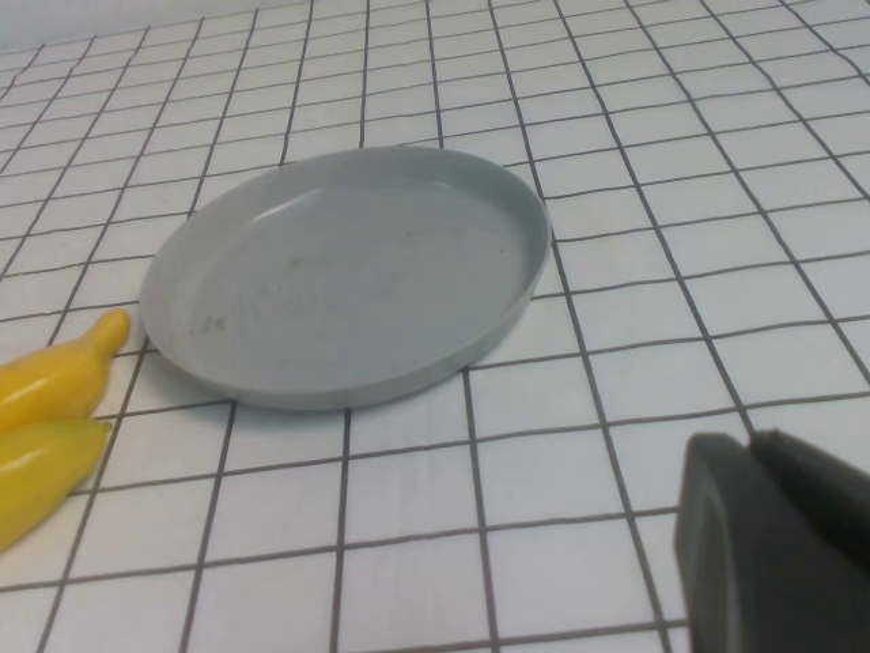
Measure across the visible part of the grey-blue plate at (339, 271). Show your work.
Actual span ≈ 18.7 cm
Edges: (140, 306), (549, 253)
Span in the image = √((549 − 140)² + (306 − 253)²) = 412 px
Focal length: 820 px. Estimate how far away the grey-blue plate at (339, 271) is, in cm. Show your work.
Distance = focal length × actual span / span in the image = 820 × 18.7 / 412 = 37.2 cm
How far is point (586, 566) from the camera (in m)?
0.262
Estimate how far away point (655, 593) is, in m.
0.252
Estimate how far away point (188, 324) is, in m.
0.384
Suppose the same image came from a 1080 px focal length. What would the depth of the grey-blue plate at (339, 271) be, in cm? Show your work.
Distance = focal length × actual span / span in the image = 1080 × 18.7 / 412 = 49.0 cm
